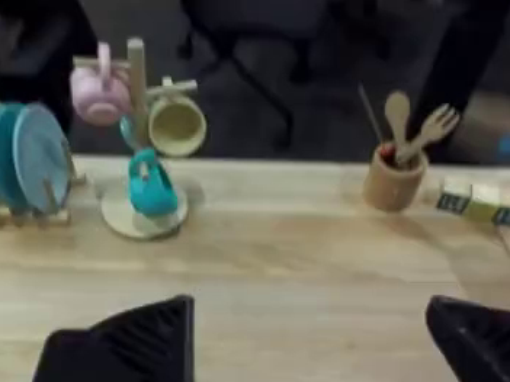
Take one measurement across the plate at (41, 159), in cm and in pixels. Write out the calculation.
Real span: about 11.6 cm
Opposite edges: (35, 104), (47, 212)
Apparent span = sqrt((47 - 35)^2 + (212 - 104)^2) = 109 px
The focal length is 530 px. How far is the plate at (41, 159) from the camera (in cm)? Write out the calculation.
Distance = focal length * real span / apparent span = 530 * 11.6 / 109 = 56.4 cm
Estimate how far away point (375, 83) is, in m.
2.250
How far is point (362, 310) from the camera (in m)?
0.538
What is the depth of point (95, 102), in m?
0.482
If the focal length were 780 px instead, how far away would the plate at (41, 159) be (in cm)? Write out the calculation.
Distance = focal length * real span / apparent span = 780 * 11.6 / 109 = 83.0 cm
